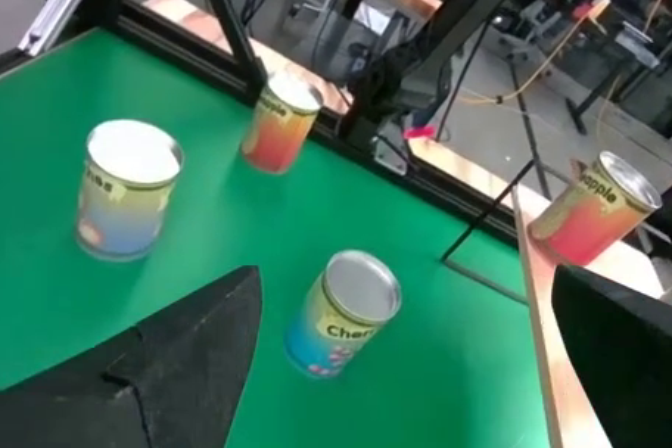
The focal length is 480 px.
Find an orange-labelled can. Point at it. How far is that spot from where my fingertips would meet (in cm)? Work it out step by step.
Where the fingertips would meet: at (416, 296), depth ≈ 10.9 cm
Orange-labelled can: at (607, 202), depth ≈ 41.0 cm
Forward = object depth − fingertip depth = 41.0 − 10.9 = 30.1 cm
Right of the fingertips ≈ 19.4 cm
Down from the fingertips ≈ -2.9 cm
Total distance = √(forward² + right² + down²) = √(30.1² + 19.4² + (-2.9)²) = 35.9 cm
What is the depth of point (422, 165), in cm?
74.9
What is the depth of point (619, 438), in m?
0.084
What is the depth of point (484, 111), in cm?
343.0
